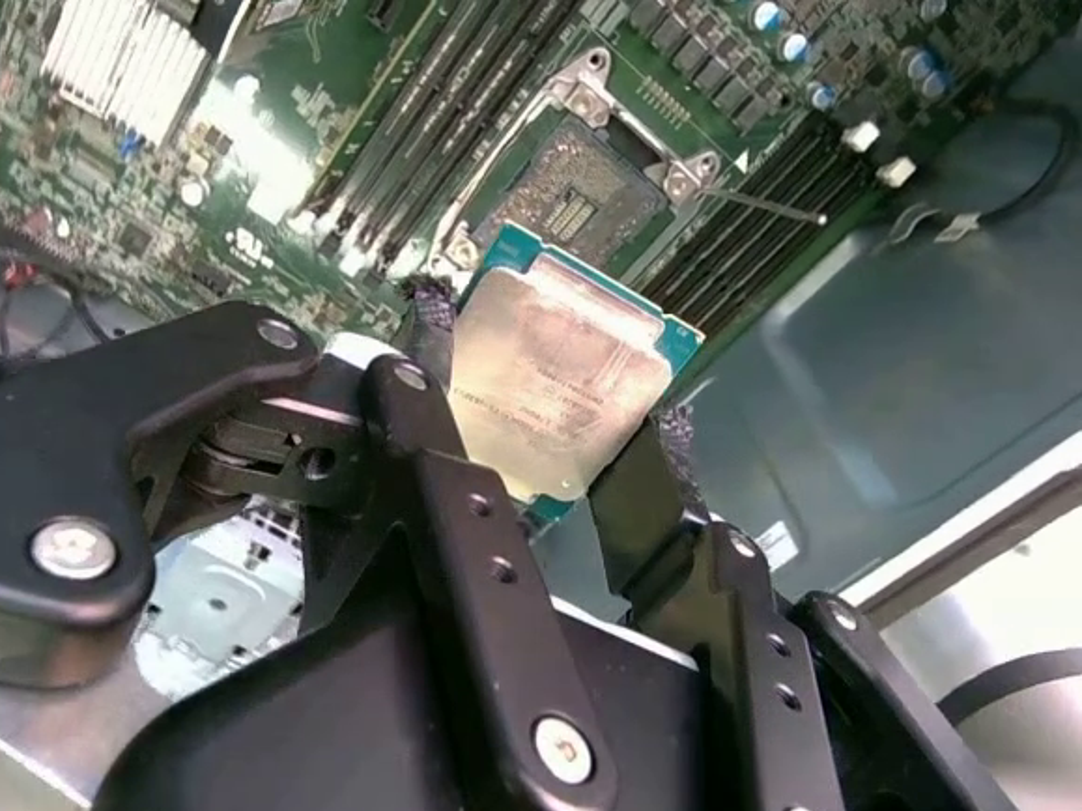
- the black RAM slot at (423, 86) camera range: 25.8 cm
